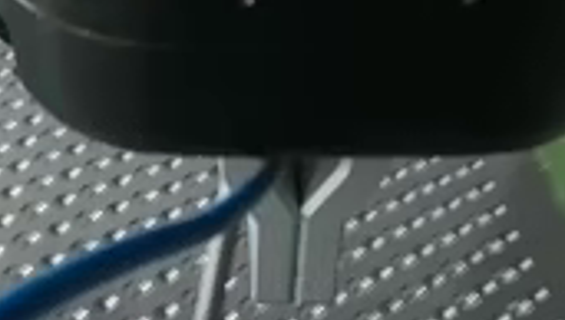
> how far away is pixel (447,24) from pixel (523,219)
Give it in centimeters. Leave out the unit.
35.9
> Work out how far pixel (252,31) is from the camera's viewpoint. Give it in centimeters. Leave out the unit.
8.3
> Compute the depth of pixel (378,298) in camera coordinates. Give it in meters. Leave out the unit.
0.357
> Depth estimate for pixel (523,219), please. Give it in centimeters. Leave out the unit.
43.1
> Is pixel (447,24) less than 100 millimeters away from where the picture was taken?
Yep
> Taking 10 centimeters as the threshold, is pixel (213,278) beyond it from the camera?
Yep
